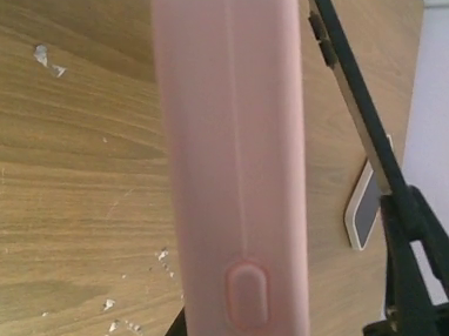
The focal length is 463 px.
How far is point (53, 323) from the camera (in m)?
0.227
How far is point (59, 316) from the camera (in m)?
0.229
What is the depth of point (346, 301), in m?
0.582
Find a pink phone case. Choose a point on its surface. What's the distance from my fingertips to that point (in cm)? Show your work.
Where the fingertips would meet: pixel (236, 321), depth ≈ 9.5 cm
Pink phone case: pixel (235, 128), depth ≈ 4.5 cm
Ahead = object depth - fingertip depth = 4.5 - 9.5 = -5.0 cm
Right of the fingertips ≈ -0.1 cm
Down from the fingertips ≈ -3.7 cm
Total distance = √(ahead² + right² + down²) = √((-5.0)² + (-0.1)² + (-3.7)²) = 6.2 cm
